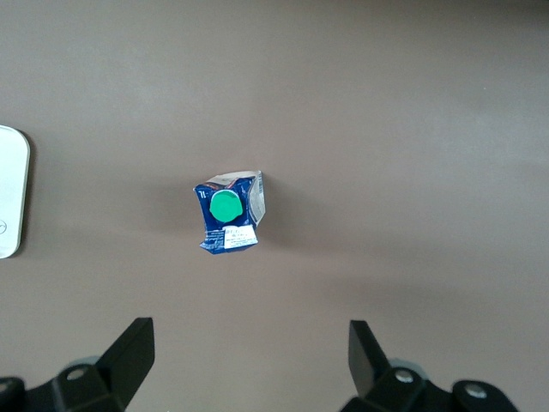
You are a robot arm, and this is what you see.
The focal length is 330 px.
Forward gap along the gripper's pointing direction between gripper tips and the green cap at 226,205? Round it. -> 19 cm
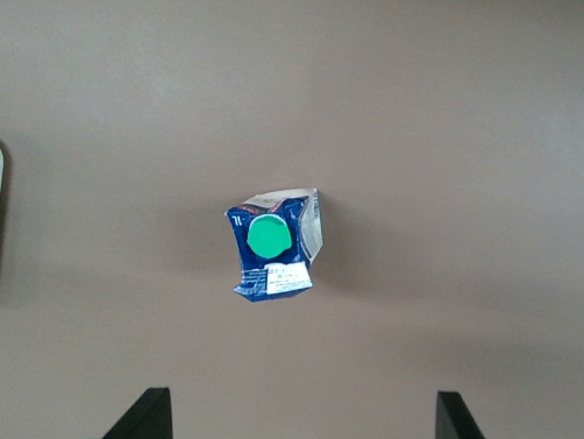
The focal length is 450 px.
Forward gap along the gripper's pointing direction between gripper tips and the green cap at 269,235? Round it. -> 19 cm
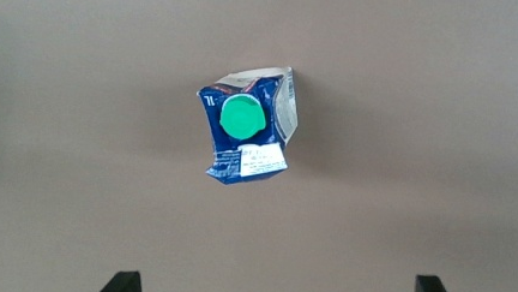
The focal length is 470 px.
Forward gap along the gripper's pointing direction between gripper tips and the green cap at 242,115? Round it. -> 19 cm
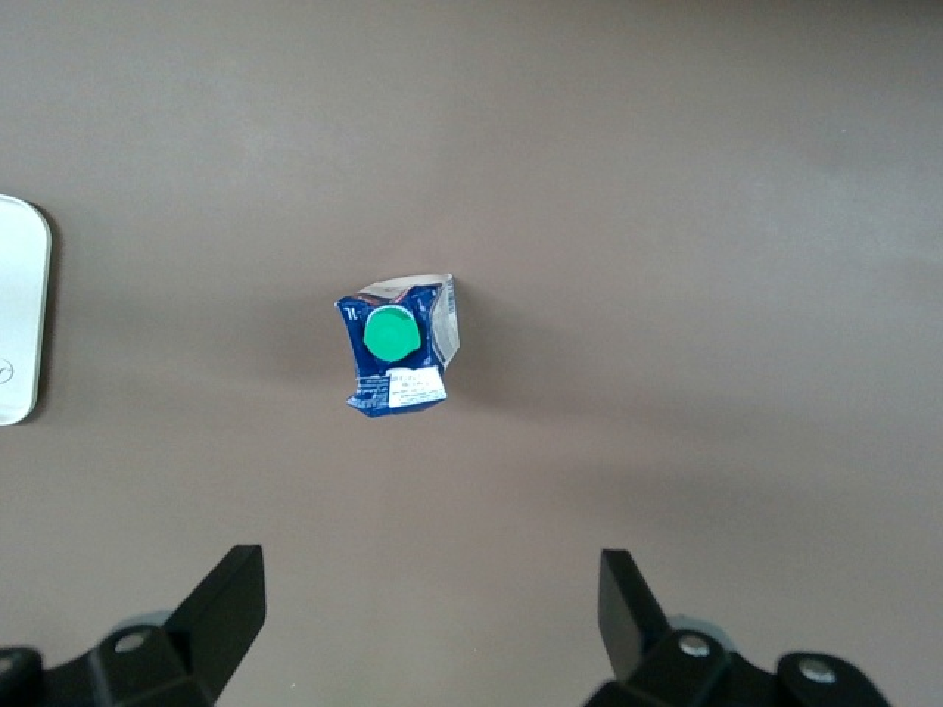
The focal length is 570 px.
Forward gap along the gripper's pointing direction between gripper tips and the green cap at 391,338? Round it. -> 19 cm
